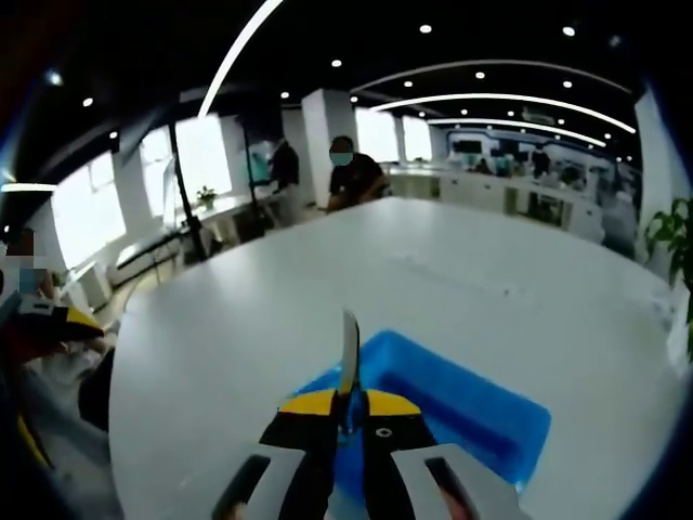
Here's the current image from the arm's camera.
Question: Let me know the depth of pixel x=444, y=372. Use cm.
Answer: 16.1 centimeters

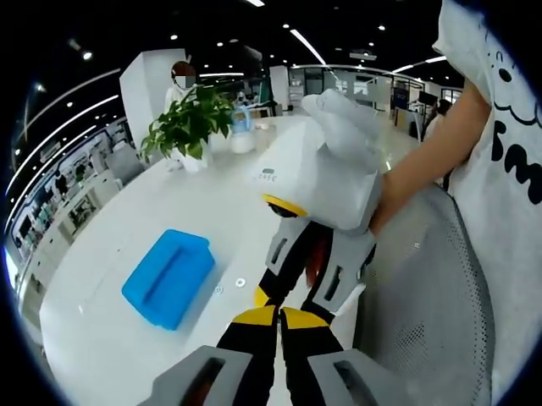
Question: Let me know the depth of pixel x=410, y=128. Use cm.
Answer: 317.6 centimeters

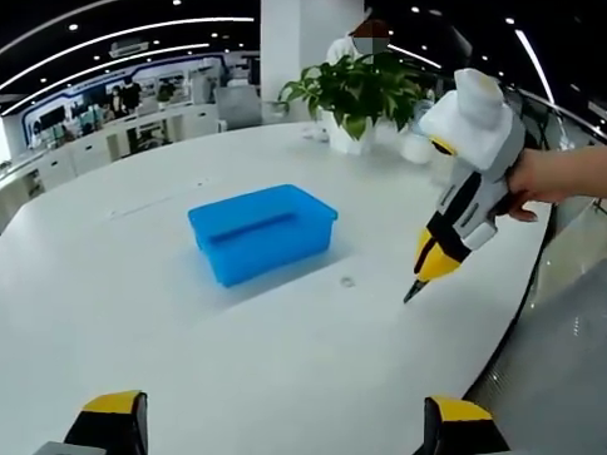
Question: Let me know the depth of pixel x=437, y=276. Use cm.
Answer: 23.8 centimeters

